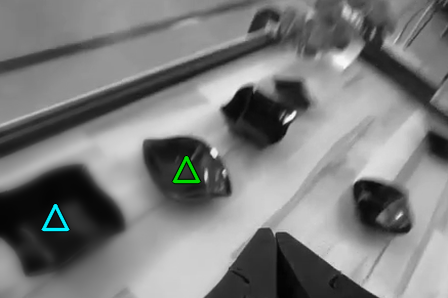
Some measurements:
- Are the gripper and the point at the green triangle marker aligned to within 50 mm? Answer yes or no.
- no
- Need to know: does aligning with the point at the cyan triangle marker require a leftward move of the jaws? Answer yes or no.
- yes
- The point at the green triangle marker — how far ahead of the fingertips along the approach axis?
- 212 mm
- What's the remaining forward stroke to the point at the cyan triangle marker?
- 157 mm
